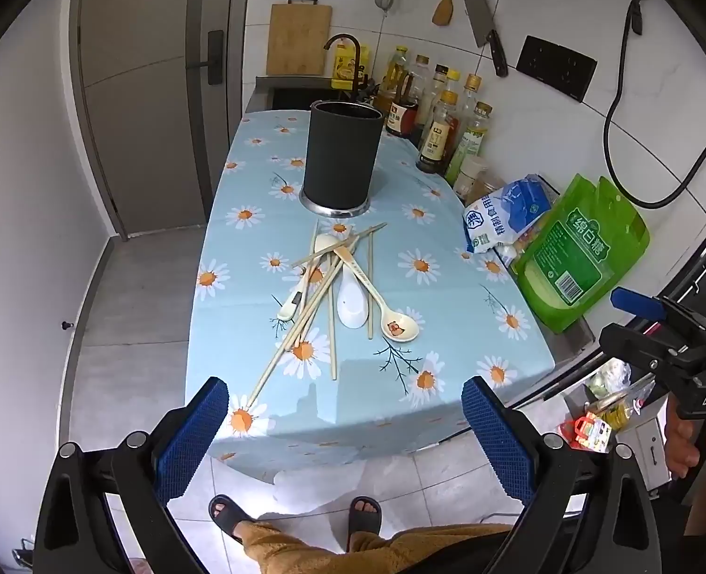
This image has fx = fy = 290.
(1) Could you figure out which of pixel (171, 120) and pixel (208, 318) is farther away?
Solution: pixel (171, 120)
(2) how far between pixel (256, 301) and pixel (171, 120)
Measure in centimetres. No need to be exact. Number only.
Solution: 137
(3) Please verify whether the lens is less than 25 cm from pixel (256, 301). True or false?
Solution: false
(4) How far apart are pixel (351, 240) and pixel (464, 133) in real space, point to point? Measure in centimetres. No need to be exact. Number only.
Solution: 37
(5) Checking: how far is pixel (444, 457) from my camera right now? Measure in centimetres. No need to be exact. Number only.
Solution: 103
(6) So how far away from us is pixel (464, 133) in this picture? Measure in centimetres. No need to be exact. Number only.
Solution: 52
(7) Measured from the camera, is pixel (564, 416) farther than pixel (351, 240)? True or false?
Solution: true
